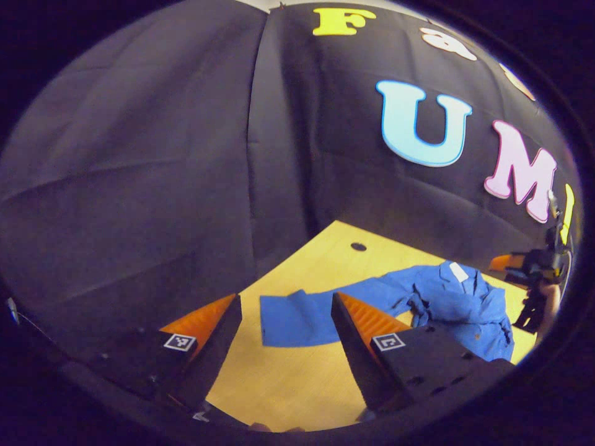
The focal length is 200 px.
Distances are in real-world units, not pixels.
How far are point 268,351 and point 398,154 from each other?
0.670 meters

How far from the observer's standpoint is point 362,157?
0.607 meters

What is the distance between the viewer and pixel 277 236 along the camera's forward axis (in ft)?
2.918

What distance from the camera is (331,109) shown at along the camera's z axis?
1.893ft

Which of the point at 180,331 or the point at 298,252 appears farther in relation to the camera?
the point at 298,252

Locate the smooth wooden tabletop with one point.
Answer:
(285, 384)

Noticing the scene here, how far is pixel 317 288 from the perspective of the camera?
42.4 cm

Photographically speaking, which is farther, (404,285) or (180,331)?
(404,285)

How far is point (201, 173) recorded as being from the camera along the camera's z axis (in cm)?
53.9

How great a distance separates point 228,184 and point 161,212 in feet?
0.813

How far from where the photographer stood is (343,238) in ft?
2.117

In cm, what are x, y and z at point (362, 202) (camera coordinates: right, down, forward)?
(23.3, -8.3, 68.1)

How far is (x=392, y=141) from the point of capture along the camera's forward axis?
0.528 metres

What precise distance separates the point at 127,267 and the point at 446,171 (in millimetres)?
1020

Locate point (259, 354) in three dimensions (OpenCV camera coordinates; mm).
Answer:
(-58, 240, 250)

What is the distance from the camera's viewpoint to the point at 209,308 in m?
0.109

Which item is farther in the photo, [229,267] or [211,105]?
[229,267]

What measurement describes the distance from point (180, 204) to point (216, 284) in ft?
1.252
